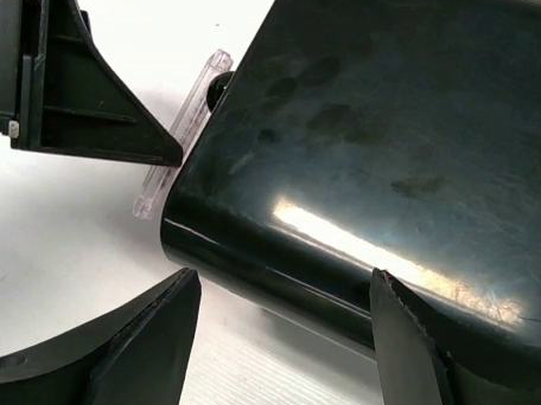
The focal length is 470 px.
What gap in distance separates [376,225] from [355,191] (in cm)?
1.8

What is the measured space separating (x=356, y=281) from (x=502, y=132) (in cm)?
8.9

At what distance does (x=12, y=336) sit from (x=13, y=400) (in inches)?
17.60

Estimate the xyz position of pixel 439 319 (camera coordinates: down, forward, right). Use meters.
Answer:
(0.026, 0.099, 0.038)

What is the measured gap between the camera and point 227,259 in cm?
21.7

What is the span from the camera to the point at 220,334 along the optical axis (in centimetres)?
38.6

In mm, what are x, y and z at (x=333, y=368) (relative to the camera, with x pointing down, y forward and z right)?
(130, 352, 49)

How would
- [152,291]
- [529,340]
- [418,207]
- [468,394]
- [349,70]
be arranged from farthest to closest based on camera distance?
[349,70]
[418,207]
[529,340]
[152,291]
[468,394]

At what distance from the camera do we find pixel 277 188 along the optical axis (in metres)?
0.21

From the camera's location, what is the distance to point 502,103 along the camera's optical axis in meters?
0.20

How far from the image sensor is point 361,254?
192 mm

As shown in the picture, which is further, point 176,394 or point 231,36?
point 231,36

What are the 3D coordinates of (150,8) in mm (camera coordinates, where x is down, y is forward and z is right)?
(-212, 531, -131)

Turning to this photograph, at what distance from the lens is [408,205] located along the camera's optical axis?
0.632ft

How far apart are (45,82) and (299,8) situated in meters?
0.14

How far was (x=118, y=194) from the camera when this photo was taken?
0.46 metres

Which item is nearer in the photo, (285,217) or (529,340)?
(529,340)

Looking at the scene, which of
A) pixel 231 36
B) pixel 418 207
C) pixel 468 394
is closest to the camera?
pixel 468 394

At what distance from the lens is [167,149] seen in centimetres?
28.9

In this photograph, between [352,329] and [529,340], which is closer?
[529,340]

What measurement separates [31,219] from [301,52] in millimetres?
364

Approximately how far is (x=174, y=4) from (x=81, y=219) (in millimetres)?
253

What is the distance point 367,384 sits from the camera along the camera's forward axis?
0.34 m
